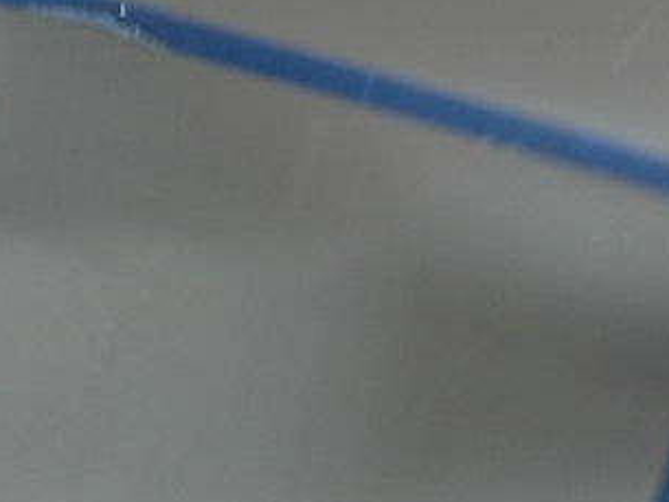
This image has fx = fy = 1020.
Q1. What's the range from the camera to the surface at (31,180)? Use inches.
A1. 13.2 in

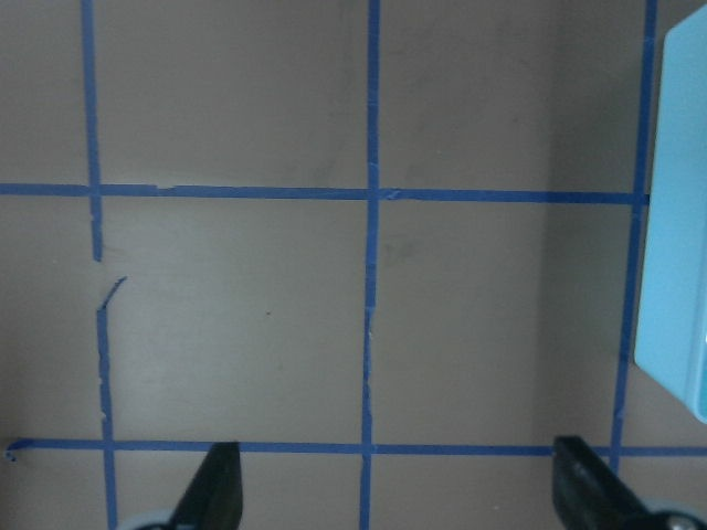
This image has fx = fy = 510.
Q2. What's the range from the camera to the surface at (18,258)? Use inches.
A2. 18.3 in

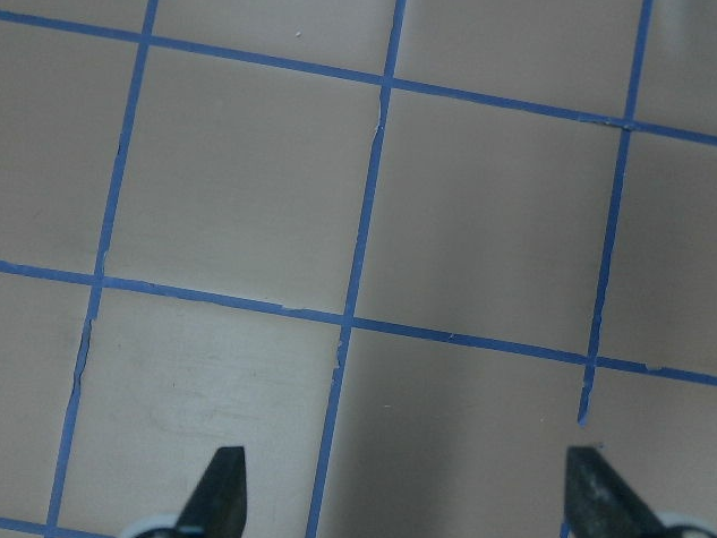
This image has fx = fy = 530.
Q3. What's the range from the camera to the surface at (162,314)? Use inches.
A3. 19.9 in

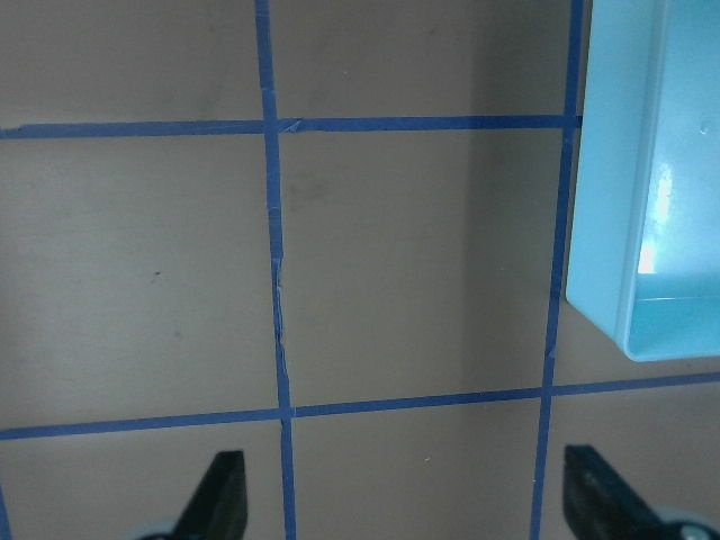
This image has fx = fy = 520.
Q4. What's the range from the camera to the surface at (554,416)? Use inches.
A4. 19.6 in

